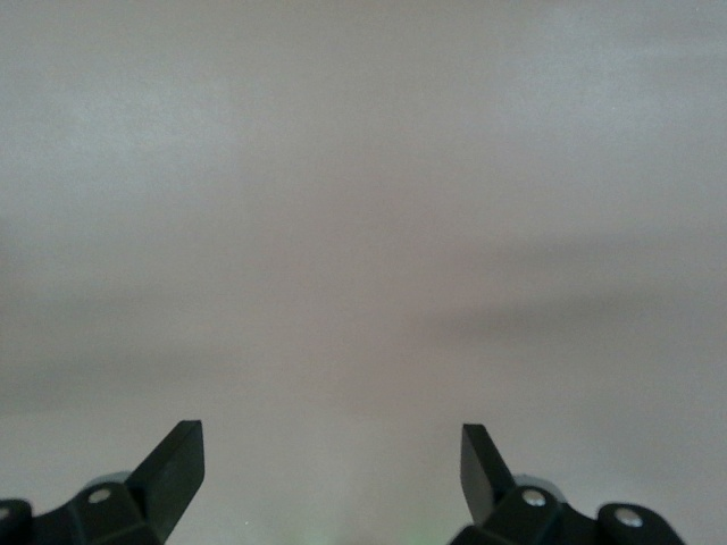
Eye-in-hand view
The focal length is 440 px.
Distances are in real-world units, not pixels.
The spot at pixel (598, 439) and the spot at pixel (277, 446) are 0.43 m apart.
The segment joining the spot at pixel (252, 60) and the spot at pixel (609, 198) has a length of 0.44 m.
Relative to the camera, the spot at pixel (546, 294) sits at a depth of 0.54 m.
